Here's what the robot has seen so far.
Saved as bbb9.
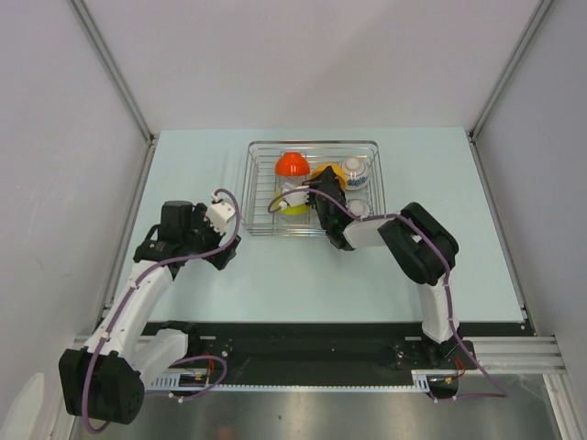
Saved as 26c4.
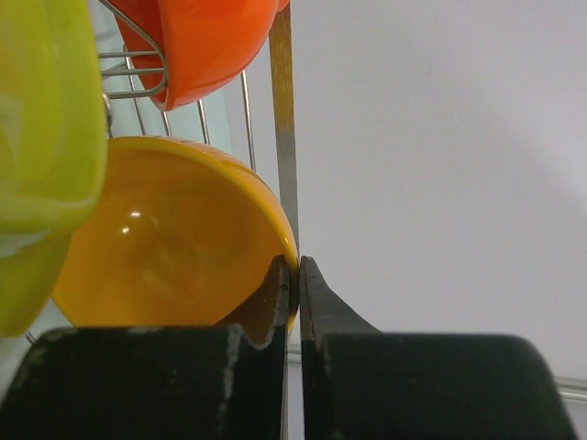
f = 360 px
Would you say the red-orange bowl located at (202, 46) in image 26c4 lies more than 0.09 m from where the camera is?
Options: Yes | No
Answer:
Yes
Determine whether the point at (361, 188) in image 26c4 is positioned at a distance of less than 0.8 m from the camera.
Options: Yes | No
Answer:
Yes
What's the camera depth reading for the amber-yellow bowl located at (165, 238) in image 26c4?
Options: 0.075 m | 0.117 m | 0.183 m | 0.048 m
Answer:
0.183 m
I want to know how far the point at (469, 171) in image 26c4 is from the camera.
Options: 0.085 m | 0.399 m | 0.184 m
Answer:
0.399 m
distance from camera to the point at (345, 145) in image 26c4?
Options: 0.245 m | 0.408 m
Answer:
0.408 m
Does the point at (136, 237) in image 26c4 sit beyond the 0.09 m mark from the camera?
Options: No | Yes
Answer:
Yes
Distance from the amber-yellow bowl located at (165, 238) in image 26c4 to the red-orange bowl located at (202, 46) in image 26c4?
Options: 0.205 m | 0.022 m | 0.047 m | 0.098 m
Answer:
0.098 m
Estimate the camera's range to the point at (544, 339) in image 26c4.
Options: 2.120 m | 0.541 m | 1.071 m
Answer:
0.541 m
